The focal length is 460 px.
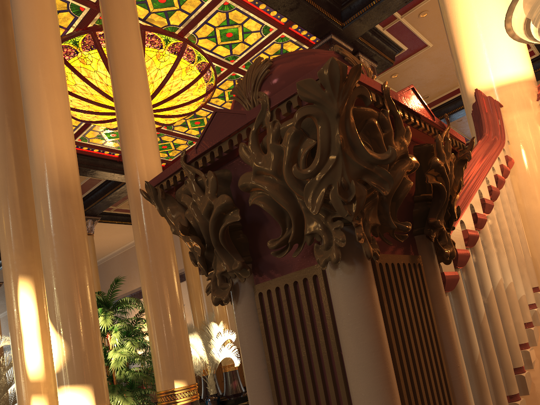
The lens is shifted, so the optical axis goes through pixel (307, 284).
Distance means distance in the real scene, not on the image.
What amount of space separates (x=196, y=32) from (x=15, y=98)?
149 inches

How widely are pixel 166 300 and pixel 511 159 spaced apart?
306cm

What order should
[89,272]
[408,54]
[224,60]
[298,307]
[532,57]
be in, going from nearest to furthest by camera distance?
[298,307] < [89,272] < [224,60] < [408,54] < [532,57]

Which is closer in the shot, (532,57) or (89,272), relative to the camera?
(89,272)

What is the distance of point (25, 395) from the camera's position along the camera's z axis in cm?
390

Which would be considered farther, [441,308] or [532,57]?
[532,57]

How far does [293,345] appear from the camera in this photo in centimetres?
75

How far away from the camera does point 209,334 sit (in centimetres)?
1045

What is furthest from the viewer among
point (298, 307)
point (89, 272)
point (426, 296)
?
point (89, 272)

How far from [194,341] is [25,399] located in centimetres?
671

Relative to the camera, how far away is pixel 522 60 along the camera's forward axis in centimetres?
223

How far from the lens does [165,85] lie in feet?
25.1

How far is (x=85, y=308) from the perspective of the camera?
353 cm

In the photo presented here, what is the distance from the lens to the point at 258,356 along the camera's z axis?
80cm

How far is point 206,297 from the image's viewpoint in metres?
15.5

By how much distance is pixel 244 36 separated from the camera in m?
7.53

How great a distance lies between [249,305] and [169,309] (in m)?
3.51

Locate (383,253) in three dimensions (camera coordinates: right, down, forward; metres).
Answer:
(0.13, -0.05, 0.77)

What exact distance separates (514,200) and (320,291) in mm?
1694

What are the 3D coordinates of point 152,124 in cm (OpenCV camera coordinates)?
(-151, -154, 444)

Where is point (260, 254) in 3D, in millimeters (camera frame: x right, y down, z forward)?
(-81, -52, 801)

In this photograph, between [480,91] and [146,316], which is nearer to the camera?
[480,91]

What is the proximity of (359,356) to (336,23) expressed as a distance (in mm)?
7861
